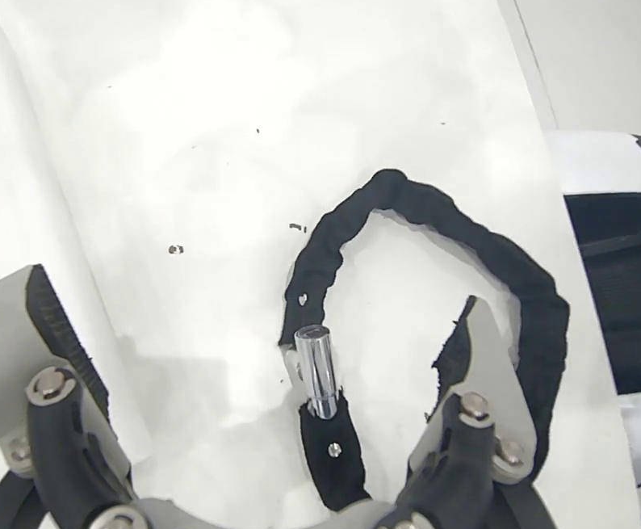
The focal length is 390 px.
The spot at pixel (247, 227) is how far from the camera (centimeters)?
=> 25.4 centimeters.
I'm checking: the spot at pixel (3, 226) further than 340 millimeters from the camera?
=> No.
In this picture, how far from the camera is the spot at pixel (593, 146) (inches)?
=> 28.9 inches.
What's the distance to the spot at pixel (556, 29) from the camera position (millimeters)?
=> 1394 millimeters.
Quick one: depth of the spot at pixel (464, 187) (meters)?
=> 0.302 meters.
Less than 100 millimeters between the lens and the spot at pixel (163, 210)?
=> No.
